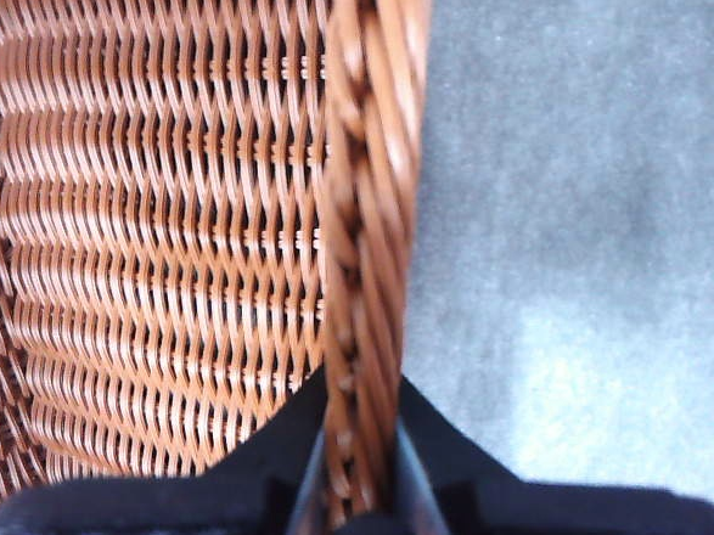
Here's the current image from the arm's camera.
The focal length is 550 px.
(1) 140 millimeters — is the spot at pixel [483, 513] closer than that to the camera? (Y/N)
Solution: Y.
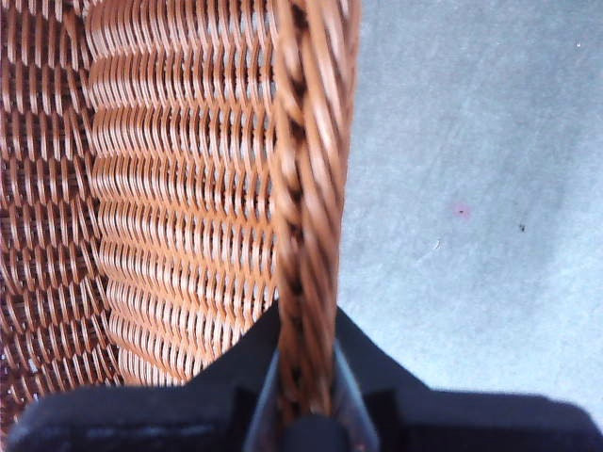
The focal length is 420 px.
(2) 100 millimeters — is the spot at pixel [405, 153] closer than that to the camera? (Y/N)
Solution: N.
